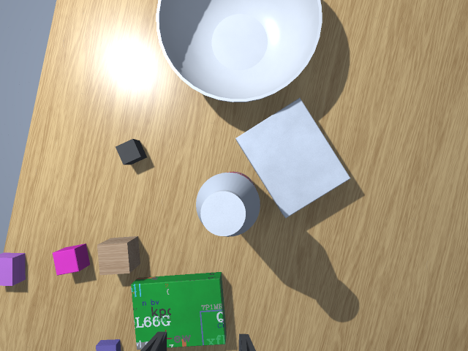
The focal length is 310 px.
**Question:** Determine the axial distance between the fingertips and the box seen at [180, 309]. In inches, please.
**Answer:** Roughly 9.3in ahead of the tips.

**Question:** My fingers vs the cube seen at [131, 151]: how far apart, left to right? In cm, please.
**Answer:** About 10.8cm to the left, I think.

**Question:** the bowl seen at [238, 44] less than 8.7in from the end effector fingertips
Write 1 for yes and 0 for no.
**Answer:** 0

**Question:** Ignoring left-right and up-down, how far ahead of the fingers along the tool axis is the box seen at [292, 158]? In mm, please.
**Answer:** About 222mm along the axis.

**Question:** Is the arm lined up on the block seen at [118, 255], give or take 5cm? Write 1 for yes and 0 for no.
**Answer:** 0

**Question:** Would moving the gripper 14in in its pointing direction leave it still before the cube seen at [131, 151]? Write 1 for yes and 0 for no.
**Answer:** 0

